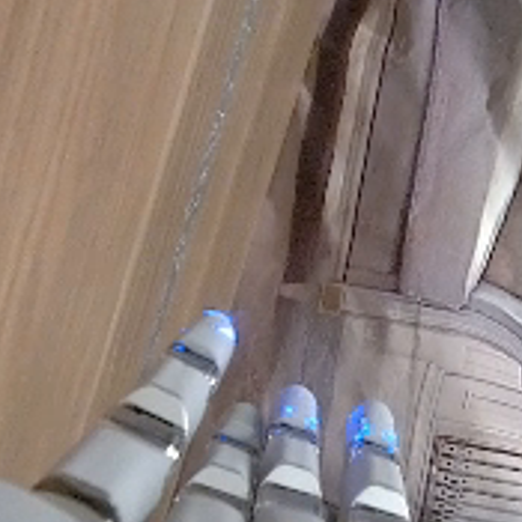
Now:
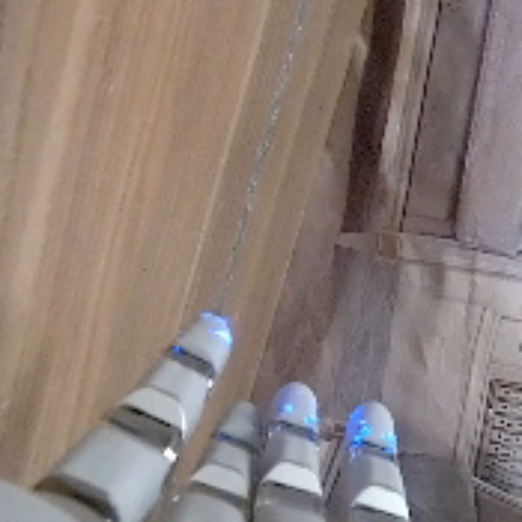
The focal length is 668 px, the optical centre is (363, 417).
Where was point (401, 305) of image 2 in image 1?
[343, 359]
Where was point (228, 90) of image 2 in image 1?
[145, 157]
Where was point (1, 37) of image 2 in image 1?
out of view
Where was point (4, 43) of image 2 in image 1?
out of view
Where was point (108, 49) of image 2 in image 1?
out of view
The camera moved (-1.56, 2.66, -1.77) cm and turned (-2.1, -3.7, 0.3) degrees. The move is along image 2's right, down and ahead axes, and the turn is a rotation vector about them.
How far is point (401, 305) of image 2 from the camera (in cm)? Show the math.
Match in image 1: (343, 359)
Lens distortion: small, but non-square pixels can throw off triangulation
Depth ≈ 65.8 cm
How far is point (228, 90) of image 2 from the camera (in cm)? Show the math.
Match in image 1: (145, 157)
Lens distortion: small, but non-square pixels can throw off triangulation
Depth ≈ 33.4 cm
